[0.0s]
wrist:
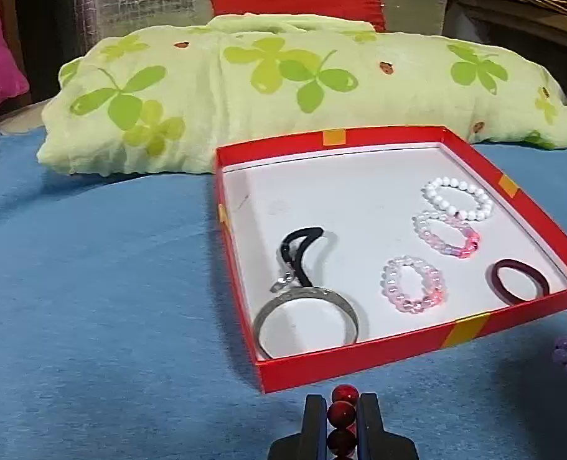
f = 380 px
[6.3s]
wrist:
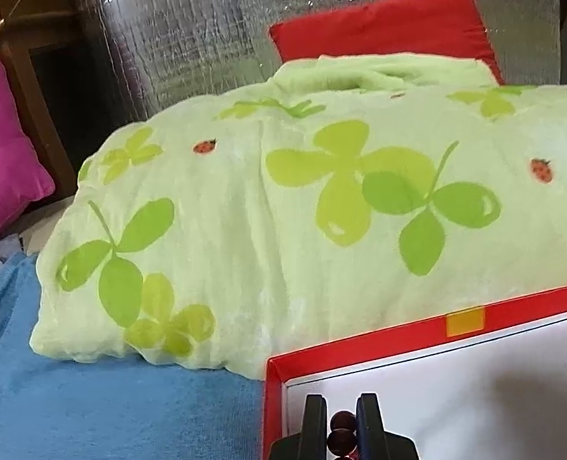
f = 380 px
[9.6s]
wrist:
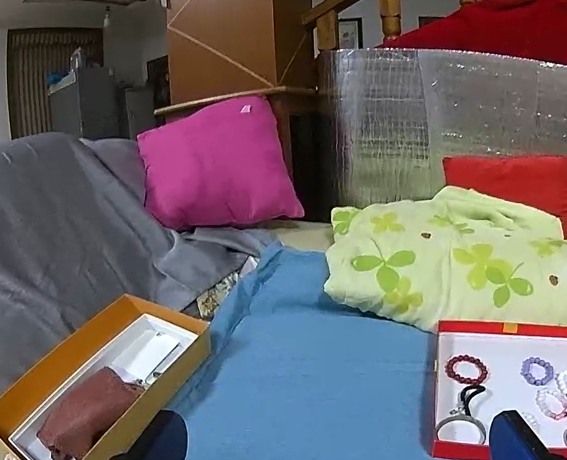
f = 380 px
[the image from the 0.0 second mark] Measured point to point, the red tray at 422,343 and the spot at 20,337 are 292 mm apart.
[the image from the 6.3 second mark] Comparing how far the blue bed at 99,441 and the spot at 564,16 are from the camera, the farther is the spot at 564,16.
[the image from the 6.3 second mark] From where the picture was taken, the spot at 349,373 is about 224 mm away.
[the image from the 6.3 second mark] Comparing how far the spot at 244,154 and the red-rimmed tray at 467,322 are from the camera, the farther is the spot at 244,154.
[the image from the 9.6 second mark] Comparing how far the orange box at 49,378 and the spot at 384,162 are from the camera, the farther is the spot at 384,162.
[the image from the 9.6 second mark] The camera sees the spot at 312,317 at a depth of 687 mm.
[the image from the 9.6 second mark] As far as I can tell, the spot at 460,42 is 975 mm from the camera.
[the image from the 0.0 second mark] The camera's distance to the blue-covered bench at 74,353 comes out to 226 mm.
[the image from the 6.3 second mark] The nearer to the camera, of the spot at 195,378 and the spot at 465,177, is the spot at 465,177.
